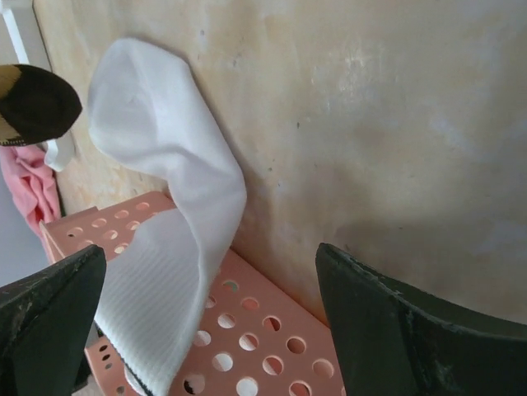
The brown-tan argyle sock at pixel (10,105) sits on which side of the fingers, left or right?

Left.

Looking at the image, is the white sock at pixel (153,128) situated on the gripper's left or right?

Left.

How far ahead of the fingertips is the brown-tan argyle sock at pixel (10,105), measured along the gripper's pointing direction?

About 83 mm.

